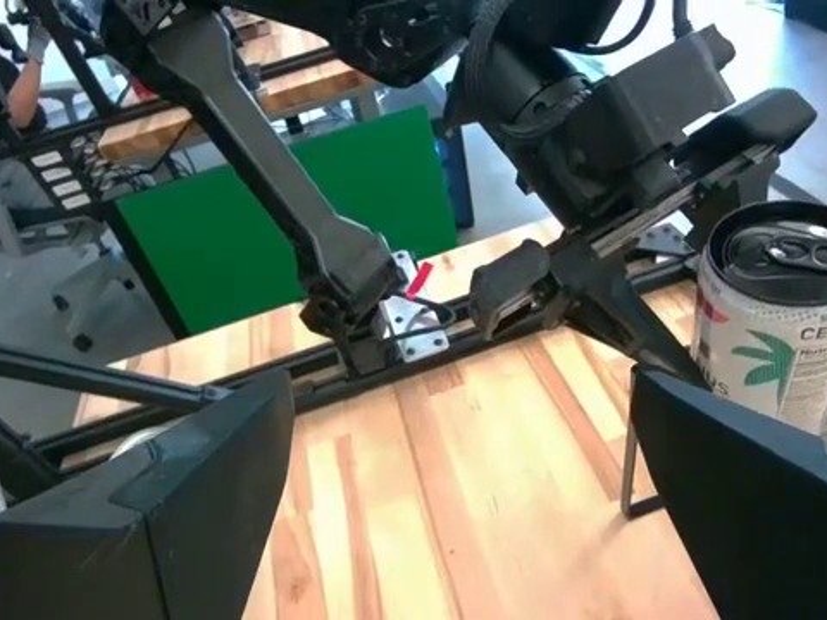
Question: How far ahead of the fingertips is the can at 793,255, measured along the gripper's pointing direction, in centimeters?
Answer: Roughly 10.2 centimeters ahead of the tips.

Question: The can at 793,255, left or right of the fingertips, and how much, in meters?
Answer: 0.124 meters to the right to line up with the can at 793,255.

